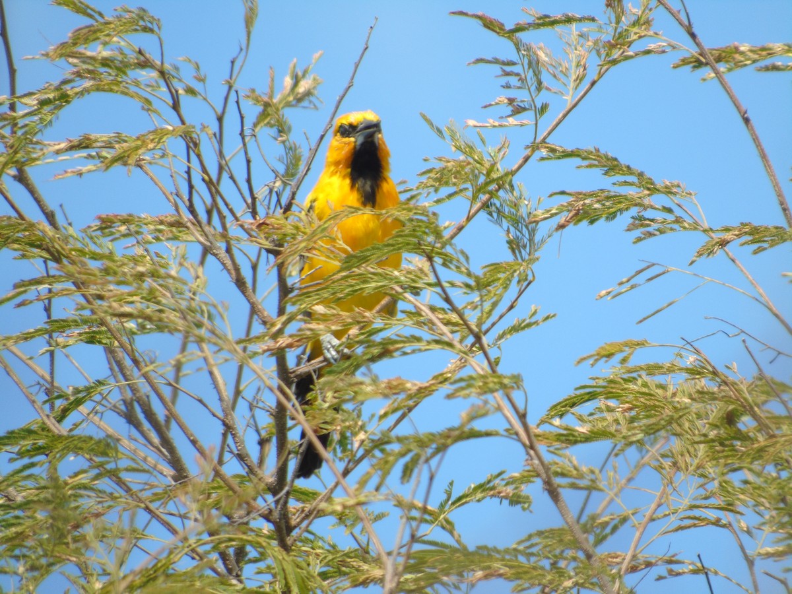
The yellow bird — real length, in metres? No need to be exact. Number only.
0.23
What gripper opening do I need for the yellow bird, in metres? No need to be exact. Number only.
0.05
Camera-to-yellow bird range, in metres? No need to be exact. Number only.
0.67
